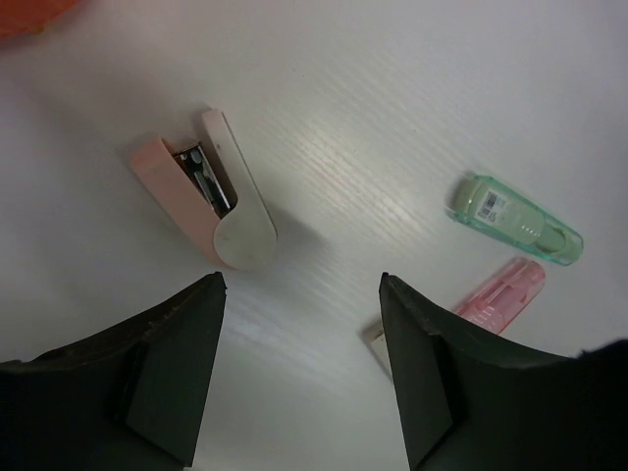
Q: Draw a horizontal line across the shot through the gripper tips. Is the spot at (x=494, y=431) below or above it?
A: below
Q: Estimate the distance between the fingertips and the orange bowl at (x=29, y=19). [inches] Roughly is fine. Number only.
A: 5
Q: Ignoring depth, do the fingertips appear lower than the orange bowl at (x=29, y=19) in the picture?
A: yes
